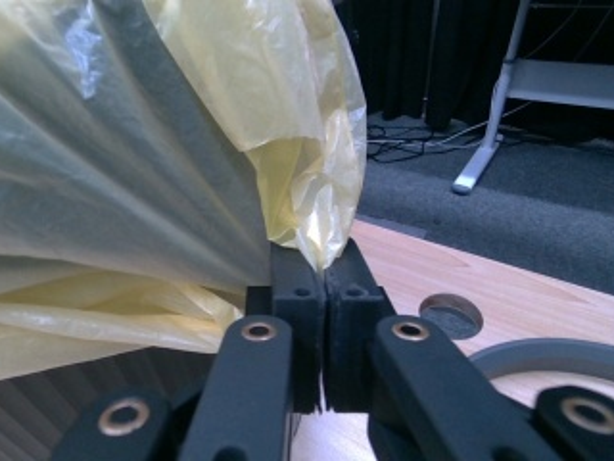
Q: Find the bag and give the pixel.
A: <309, 193>
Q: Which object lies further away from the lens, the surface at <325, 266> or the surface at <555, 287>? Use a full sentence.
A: Between the surface at <325, 266> and the surface at <555, 287>, the object deeper in the scene is the surface at <555, 287>.
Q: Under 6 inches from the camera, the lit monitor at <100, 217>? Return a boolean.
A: I can't see the lit monitor here.
